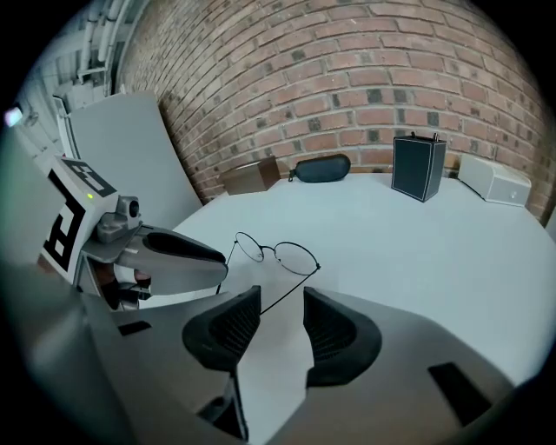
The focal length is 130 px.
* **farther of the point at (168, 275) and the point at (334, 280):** the point at (334, 280)
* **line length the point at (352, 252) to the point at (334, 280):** 2 in
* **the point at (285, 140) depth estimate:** 17 in
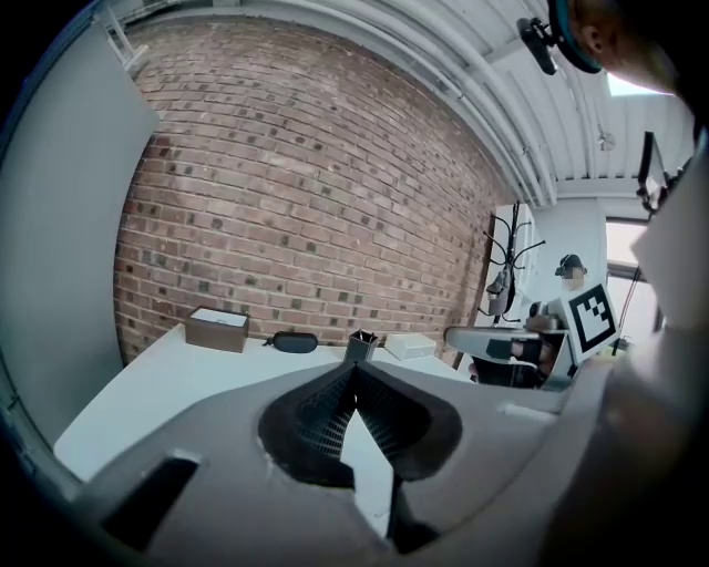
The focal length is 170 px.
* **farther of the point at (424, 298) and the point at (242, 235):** the point at (424, 298)
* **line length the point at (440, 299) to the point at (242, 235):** 44 in
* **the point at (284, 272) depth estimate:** 24 in
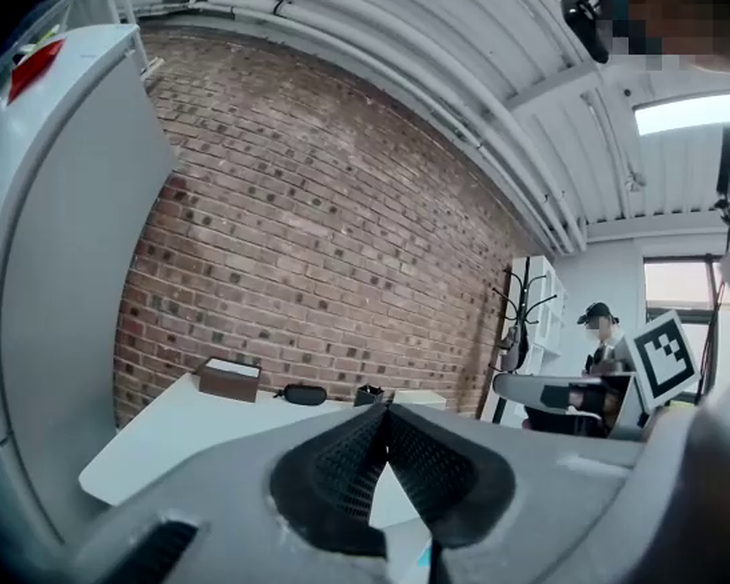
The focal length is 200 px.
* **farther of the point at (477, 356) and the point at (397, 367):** the point at (477, 356)
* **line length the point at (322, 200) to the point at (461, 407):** 61 in
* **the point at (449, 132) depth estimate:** 49 in
